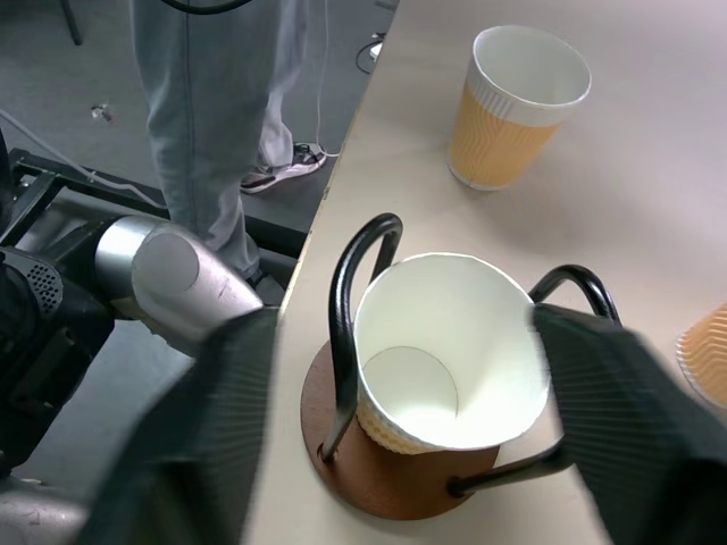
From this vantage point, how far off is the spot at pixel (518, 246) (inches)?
It's 11.8 inches away.

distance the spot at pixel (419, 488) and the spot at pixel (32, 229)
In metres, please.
My estimate is 1.145 metres.

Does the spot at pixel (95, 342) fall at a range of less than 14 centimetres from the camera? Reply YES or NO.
NO

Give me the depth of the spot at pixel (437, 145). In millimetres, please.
The spot at pixel (437, 145) sits about 340 millimetres away.

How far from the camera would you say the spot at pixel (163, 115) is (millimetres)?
684 millimetres, roughly.

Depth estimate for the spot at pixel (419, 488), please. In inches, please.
8.4 inches.

